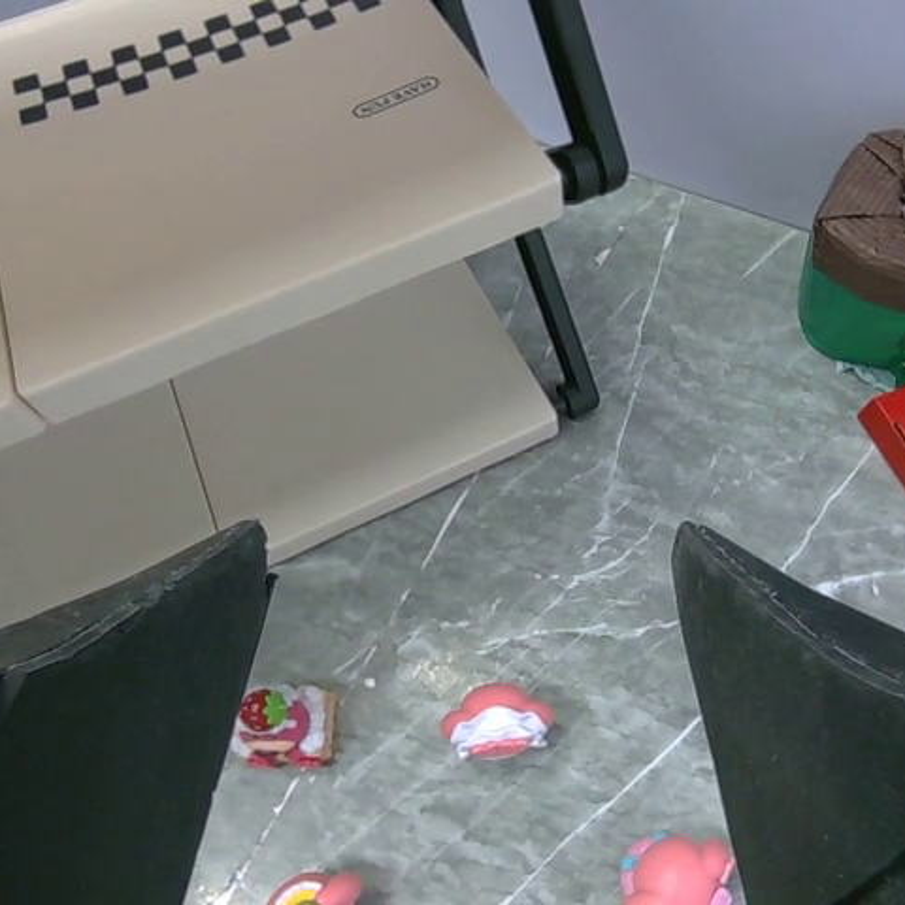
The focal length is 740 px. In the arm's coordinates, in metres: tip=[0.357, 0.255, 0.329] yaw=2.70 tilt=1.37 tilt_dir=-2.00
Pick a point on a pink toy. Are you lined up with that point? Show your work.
Pink toy: at (500, 721)
Going straight down, the gripper lands at: (527, 724)
Error right in the image ≈ -0.014 m
Error up in the image ≈ 0.001 m
Image right, in the arm's axes = (cos(yaw), sin(yaw)) = (cos(2.70), sin(2.70)) = (-0.904, 0.427)
Image up, in the arm's axes = (-sin(yaw), cos(yaw)) = (-0.427, -0.904)
Move = error right × image right + error up × image up = -0.014 × (-0.904, 0.427) + 0.001 × (-0.427, -0.904) = (0.012, -0.007) m
Target = tip + move = (0.357, 0.255) + (0.012, -0.007) = (0.369, 0.248) m
Length of the move = √(0.012² + (-0.007)²) = 0.014 m
Lined up (within 0.02 m)? 0.014 < 0.02, so yes
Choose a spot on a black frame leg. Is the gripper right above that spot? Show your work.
Black frame leg: at (579, 391)
Going straight down, the gripper lands at: (527, 724)
Error right in the image ≈ 0.039 m
Error up in the image ≈ 0.215 m
Image right, in the arm's axes = (cos(yaw), sin(yaw)) = (cos(2.70), sin(2.70)) = (-0.904, 0.427)
Image up, in the arm's axes = (-sin(yaw), cos(yaw)) = (-0.427, -0.904)
Move = error right × image right + error up × image up = 0.039 × (-0.904, 0.427) + 0.215 × (-0.427, -0.904) = (-0.127, -0.178) m
Target = tip + move = (0.357, 0.255) + (-0.127, -0.178) = (0.230, 0.077) m
Length of the move = √((-0.127)² + (-0.178)²) = 0.219 m
Lined up (within 0.02 m)? 0.219 ≥ 0.02, so no
